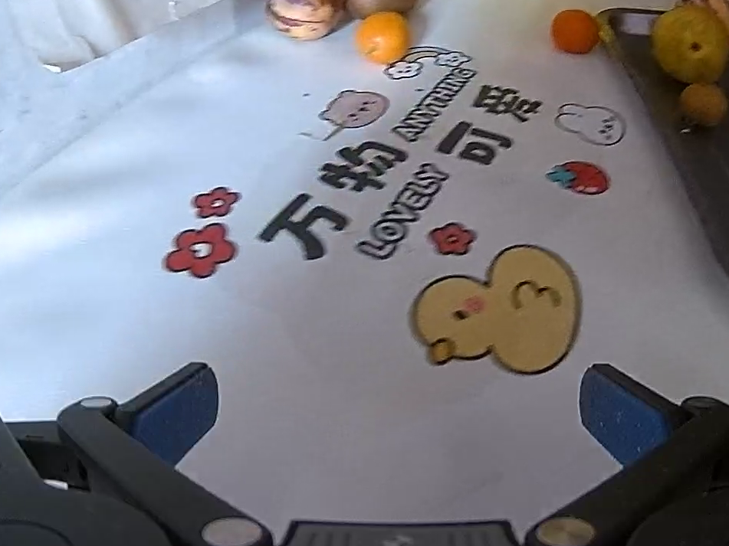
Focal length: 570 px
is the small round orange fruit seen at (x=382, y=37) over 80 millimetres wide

no

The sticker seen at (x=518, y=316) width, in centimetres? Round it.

7 centimetres

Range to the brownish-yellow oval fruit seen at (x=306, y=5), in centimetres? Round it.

35 centimetres

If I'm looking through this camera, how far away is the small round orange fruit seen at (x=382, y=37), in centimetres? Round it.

33 centimetres

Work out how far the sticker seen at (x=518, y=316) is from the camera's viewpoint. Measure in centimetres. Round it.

21 centimetres

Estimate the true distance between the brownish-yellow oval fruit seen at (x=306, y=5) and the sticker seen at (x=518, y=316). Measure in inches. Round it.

10 inches

